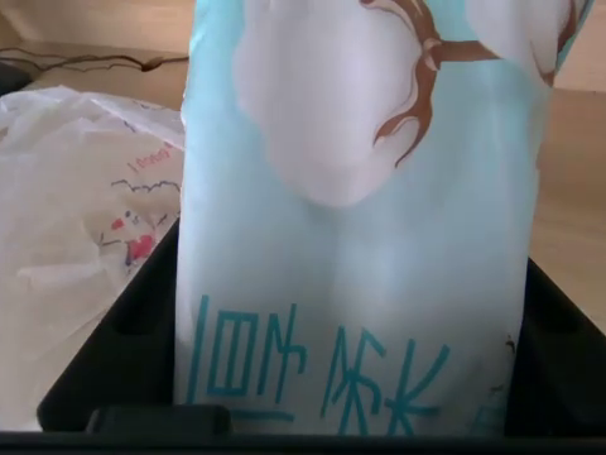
Q: Tell me the distance from the viewpoint to the spot at (167,22). Answer in a sentence.
A: It's roughly 67.2 centimeters from the lens.
Q: If you measured straight from the spot at (9,139) to the spot at (591,51) with a ruler, what would you get? Tell me briefly.
A: About 48.6 centimeters apart.
Q: please estimate depth for the spot at (174,60)
Tell me briefly.
A: Depth: 72.8 centimeters.
Q: Estimate how far from the lens the spot at (576,238) is. Tell me briefly.
A: About 29.9 centimeters.
Q: Which is nearer in depth, the spot at (596,269) or the spot at (591,51)? Answer in a sentence.
A: The closer one is the spot at (596,269).
Q: Please compute the straight-line distance between the spot at (576,238) and the spot at (62,129). Answer in a sentence.
A: I'd say 42.2 centimeters.
